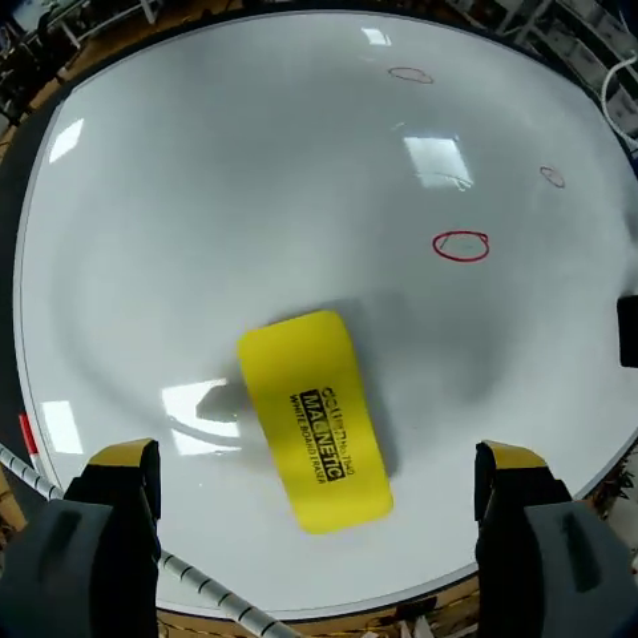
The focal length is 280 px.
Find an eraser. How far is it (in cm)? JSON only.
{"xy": [314, 419], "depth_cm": 11.6}
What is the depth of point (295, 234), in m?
0.147
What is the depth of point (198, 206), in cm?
14.5
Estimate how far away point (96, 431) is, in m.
0.136
